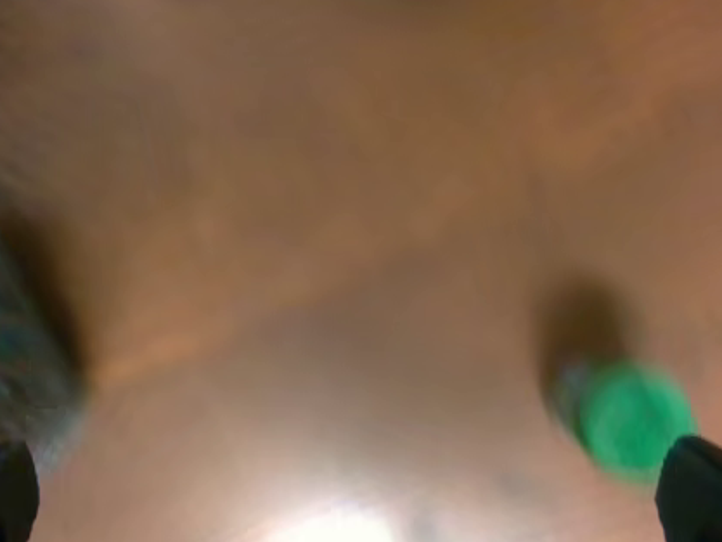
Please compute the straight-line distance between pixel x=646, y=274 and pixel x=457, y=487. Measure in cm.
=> 21.1cm
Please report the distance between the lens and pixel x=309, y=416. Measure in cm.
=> 42.4cm
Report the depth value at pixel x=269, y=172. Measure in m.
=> 0.436m
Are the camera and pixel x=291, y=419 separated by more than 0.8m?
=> no
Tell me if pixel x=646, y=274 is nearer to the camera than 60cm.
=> yes
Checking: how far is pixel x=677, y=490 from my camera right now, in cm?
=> 9.0cm
